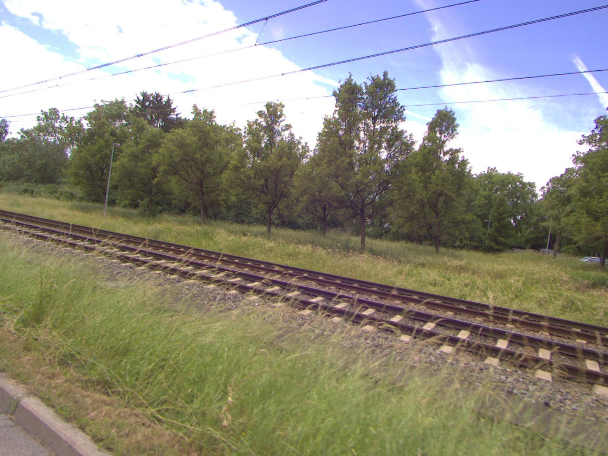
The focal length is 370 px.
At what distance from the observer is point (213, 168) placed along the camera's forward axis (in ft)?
106

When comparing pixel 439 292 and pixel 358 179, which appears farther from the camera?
pixel 358 179

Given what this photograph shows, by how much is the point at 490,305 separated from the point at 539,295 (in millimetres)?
3982

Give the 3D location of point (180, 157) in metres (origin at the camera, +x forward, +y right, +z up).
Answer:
(28.74, -9.21, 5.08)

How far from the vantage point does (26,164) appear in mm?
62283

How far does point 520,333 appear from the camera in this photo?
23.6 ft

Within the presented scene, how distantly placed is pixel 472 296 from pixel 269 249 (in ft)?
33.8

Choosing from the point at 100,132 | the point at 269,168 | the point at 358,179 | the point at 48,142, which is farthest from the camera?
the point at 48,142

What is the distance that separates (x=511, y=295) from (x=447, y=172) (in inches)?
591

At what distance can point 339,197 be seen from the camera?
895 inches

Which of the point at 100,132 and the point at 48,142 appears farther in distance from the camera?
the point at 48,142

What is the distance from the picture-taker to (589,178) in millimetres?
18217

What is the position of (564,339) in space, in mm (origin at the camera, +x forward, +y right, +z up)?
(7071, 5109, -2107)

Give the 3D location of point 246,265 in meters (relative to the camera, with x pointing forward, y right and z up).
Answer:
(12.68, -1.91, -1.21)

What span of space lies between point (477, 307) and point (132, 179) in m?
32.7

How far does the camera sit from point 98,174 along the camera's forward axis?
128ft

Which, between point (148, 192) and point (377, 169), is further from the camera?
point (148, 192)

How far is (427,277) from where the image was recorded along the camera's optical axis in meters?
14.5

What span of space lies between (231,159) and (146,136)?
30.8ft

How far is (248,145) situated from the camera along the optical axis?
25.5 metres

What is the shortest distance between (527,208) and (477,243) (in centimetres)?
2615

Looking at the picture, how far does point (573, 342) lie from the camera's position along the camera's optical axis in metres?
6.91

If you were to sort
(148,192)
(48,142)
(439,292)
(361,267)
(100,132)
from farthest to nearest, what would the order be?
(48,142) > (100,132) > (148,192) > (361,267) > (439,292)
